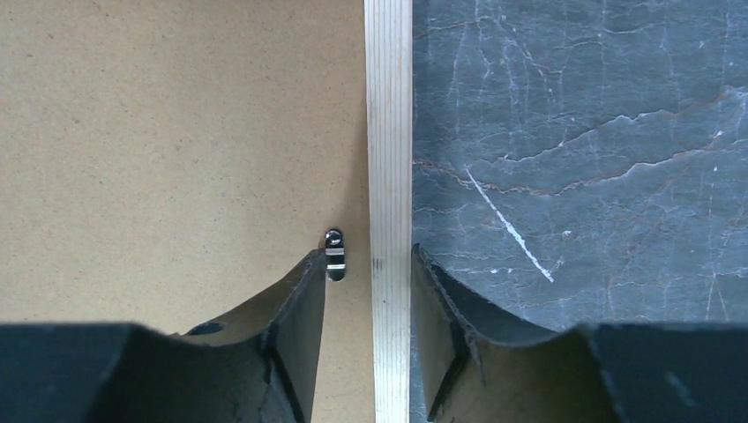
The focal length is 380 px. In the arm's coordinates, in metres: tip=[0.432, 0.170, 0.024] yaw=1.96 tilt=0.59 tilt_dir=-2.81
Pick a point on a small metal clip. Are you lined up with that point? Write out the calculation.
Small metal clip: pixel (333, 237)
Where the gripper would land: (368, 255)
Gap right in the image ≈ -0.013 m
Gap up in the image ≈ 0.007 m
Image right, in the arm's axes = (cos(yaw), sin(yaw)) = (cos(1.96), sin(1.96)) = (-0.379, 0.925)
Image up, in the arm's axes = (-sin(yaw), cos(yaw)) = (-0.925, -0.379)
Move = gap right × image right + gap up × image up = -0.013 × (-0.379, 0.925) + 0.007 × (-0.925, -0.379) = (-0.002, -0.015) m
Target = tip + move = (0.432, 0.170) + (-0.002, -0.015) = (0.430, 0.155) m
Length of the move = √((-0.002)² + (-0.015)²) = 0.015 m
Lined up (within 0.02 m)? 0.015 < 0.02, so yes
